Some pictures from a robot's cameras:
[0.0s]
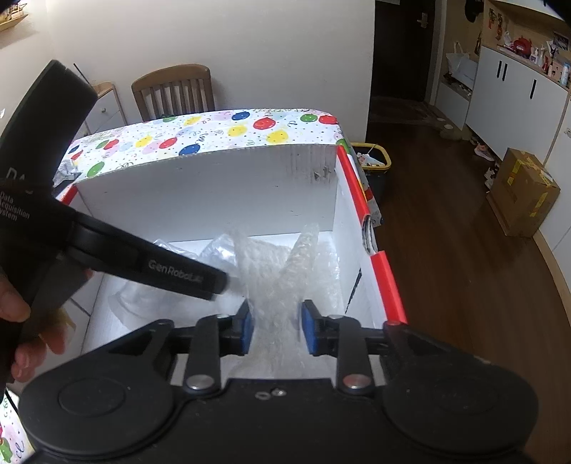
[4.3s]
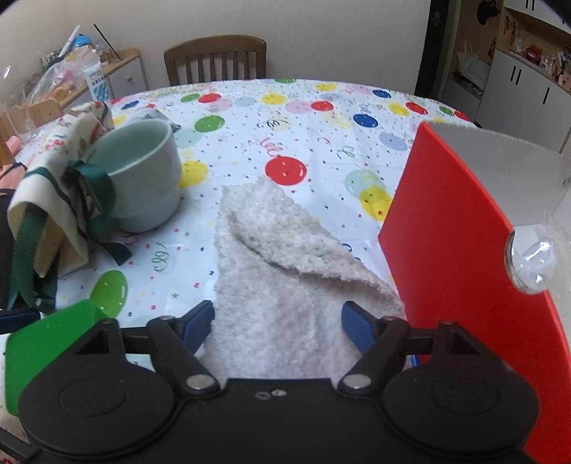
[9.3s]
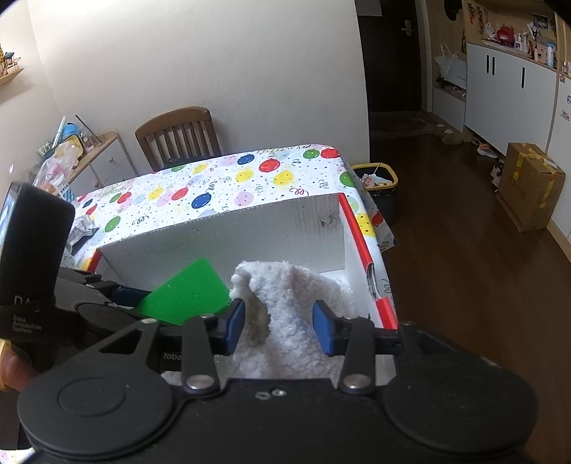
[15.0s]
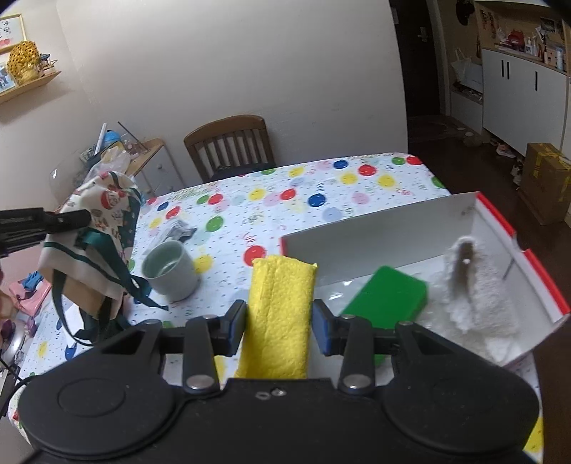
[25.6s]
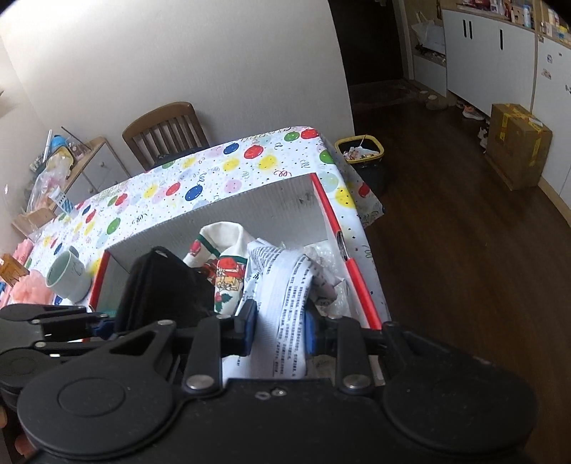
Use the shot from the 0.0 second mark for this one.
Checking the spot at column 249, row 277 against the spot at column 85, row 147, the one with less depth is the spot at column 249, row 277.
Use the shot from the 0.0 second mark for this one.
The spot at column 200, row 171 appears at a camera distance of 22cm.
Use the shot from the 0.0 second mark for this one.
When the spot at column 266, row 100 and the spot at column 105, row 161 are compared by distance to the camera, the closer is the spot at column 105, row 161.
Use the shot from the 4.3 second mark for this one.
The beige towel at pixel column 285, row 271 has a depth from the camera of 15cm.
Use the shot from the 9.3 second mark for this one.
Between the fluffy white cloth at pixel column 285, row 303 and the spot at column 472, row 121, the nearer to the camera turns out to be the fluffy white cloth at pixel column 285, row 303.
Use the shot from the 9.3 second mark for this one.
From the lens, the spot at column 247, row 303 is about 13cm away.
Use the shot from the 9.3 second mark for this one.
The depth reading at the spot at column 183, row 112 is 105cm.
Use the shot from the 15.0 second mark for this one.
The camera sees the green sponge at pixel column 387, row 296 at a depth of 26cm.
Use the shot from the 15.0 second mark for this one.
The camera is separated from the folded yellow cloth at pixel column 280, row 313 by 12cm.
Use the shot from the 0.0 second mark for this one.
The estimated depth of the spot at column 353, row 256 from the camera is 18cm.
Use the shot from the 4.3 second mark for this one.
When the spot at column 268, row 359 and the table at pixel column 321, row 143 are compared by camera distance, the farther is the table at pixel column 321, row 143.
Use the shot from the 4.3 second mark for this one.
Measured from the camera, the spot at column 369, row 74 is 97cm away.
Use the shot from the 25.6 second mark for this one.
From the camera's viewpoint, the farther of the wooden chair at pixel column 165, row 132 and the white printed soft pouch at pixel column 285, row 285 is the wooden chair.
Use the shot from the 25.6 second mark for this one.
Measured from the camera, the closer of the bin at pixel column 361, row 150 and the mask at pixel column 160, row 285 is the mask.
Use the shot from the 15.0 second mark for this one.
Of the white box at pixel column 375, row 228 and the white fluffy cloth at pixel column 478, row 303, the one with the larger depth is the white box.
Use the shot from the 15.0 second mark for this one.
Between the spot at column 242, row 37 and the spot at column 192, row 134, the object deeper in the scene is the spot at column 192, row 134.
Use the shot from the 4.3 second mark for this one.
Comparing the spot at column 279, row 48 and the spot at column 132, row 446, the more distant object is the spot at column 279, row 48.
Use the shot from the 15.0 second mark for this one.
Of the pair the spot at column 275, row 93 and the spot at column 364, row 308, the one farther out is the spot at column 275, row 93.
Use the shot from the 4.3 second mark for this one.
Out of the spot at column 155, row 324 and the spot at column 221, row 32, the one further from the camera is the spot at column 221, row 32.
